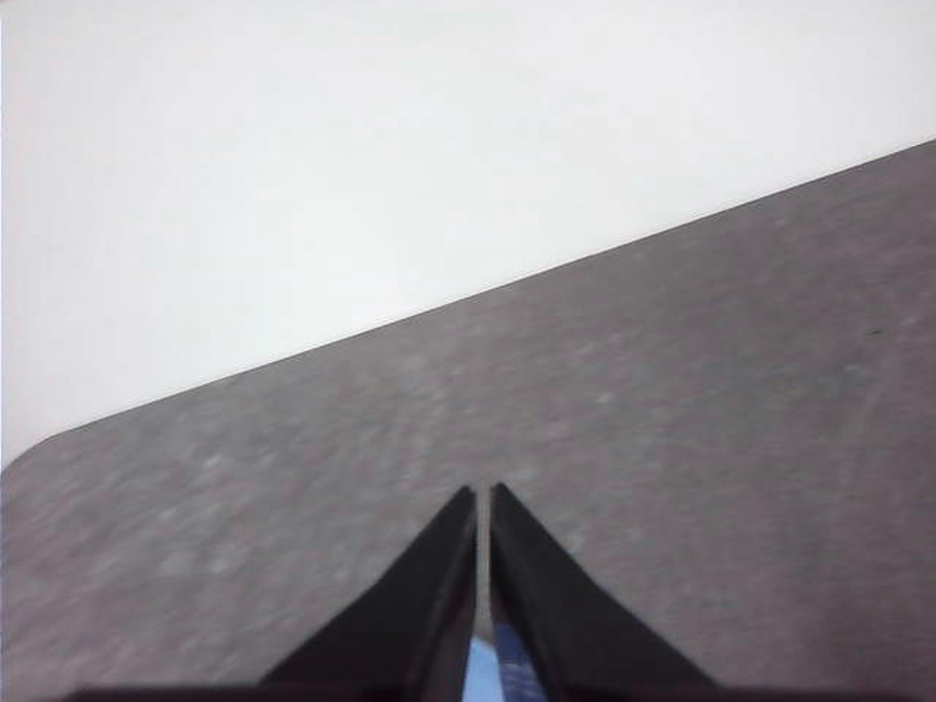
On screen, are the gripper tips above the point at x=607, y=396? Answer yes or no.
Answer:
No.
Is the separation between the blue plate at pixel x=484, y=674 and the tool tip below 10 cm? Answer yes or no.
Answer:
No.
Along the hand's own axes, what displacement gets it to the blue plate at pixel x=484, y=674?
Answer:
Right 0.2 cm / down 20.0 cm / forward 14.6 cm.
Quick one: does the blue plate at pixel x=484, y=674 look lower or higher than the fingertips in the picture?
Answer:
Lower.
